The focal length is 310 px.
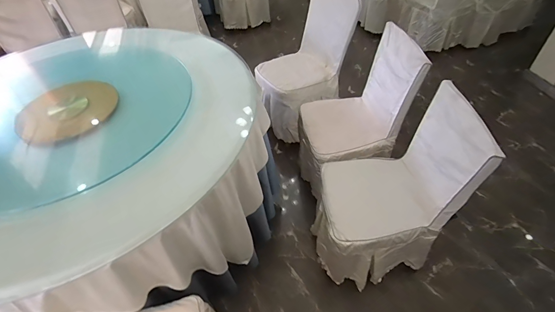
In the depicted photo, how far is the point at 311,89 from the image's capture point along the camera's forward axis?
1.947 meters

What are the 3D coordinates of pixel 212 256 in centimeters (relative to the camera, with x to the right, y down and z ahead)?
(-24.2, 37.8, 118.8)

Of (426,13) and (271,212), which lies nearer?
(271,212)

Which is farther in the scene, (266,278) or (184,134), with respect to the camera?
(266,278)

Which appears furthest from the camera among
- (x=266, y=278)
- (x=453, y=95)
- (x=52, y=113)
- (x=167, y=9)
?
(x=167, y=9)

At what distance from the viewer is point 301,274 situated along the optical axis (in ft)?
5.106

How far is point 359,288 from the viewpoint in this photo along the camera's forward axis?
1414 millimetres

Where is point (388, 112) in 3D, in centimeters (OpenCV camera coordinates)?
(54.6, -21.6, 148.5)

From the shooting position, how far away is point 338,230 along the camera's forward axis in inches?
48.83

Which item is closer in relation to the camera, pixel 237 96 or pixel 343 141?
pixel 237 96

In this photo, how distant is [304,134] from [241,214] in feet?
2.044

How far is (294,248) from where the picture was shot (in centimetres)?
164.1

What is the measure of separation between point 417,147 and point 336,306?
814 millimetres

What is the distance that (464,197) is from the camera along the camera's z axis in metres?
1.016

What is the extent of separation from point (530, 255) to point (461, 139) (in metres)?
0.942

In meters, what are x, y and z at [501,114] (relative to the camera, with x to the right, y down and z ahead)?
(1.471, -0.273, 1.955)

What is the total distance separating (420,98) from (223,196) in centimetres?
184.6

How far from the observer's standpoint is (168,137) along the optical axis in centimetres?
128.4

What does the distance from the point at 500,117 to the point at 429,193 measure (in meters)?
1.262

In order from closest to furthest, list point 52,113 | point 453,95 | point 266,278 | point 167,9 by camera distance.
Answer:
point 453,95 < point 52,113 < point 266,278 < point 167,9

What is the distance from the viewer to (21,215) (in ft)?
3.583

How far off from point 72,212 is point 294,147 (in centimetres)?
126.0

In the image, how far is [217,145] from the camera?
130.9 centimetres
